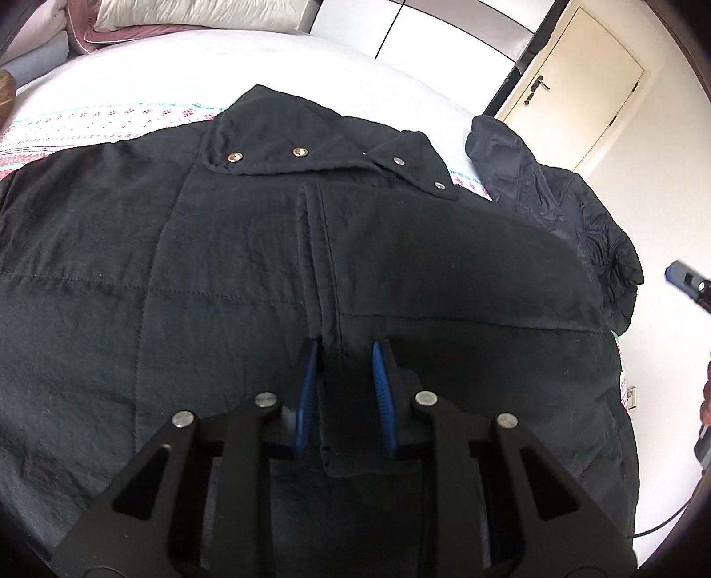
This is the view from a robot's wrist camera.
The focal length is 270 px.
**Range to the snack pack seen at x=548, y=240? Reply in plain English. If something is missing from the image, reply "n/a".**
n/a

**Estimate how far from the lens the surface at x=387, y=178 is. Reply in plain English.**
The camera is 21.1 centimetres from the surface at x=387, y=178.

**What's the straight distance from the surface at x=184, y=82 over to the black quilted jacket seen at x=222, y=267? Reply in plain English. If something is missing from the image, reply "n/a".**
I get 35.6 centimetres.

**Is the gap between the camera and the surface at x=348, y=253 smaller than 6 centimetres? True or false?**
false

